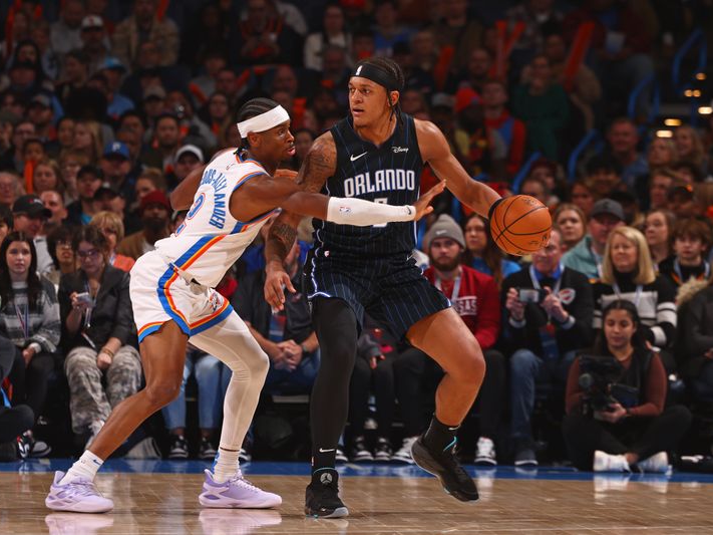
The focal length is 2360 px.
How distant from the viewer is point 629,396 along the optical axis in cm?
1630

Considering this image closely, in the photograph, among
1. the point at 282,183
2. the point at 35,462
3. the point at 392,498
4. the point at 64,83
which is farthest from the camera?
the point at 64,83

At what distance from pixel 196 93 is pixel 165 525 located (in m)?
15.3

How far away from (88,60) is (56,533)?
15.5 meters

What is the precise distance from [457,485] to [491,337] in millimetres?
5590

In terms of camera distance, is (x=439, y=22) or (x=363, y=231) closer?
(x=363, y=231)

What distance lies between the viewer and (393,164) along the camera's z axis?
37.3ft

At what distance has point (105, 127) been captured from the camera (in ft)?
75.2

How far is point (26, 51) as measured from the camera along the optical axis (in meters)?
24.1

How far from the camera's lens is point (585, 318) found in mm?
17440

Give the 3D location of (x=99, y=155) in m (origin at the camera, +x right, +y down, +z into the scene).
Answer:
(-2.42, -1.06, 22.19)

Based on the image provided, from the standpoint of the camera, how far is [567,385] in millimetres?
16712

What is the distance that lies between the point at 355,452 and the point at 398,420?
0.95 metres

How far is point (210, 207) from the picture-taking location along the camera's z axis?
1095 cm

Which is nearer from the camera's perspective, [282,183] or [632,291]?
[282,183]

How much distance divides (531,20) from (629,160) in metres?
4.74

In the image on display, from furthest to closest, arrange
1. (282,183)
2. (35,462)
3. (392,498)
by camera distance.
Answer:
1. (35,462)
2. (392,498)
3. (282,183)

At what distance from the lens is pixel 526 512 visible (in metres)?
11.8

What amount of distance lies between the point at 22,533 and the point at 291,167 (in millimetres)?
11896

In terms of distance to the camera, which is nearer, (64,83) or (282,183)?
(282,183)

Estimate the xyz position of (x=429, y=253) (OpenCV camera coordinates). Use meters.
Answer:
(0.54, -0.10, 17.47)

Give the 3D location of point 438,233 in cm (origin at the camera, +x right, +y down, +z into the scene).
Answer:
(60, -25, 1729)
